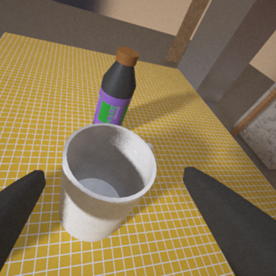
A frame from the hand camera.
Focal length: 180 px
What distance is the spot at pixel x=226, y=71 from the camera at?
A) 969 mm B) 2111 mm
B) 2111 mm
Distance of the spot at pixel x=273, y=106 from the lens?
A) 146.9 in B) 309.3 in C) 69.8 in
C) 69.8 in
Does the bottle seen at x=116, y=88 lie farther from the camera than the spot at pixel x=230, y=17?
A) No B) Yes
A) No
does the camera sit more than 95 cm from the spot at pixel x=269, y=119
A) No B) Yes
B) Yes
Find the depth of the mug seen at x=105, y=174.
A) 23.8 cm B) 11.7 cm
A) 23.8 cm
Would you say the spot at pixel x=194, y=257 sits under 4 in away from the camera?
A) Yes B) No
B) No
